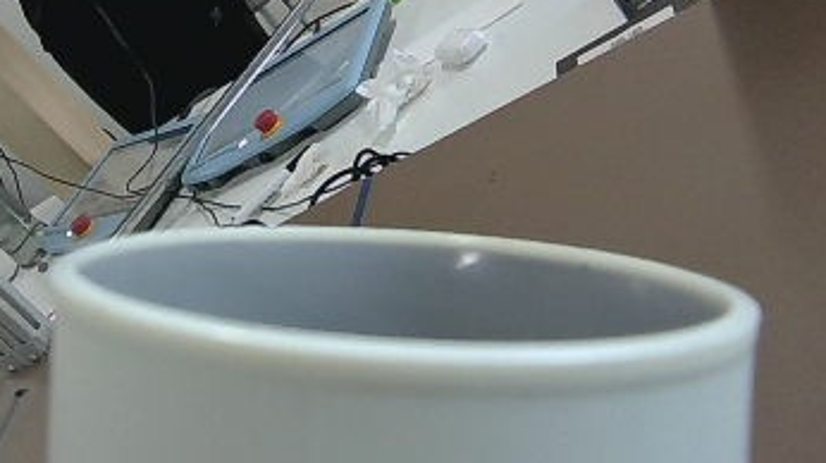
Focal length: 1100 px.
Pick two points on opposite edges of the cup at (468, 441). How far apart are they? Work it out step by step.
Real span ≈ 7.6 cm
Edge pixels: (51, 441), (748, 441)
Apparent span = 748 - 51 = 697 px
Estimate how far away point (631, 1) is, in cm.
98.3
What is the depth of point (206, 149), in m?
1.43
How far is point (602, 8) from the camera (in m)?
1.05
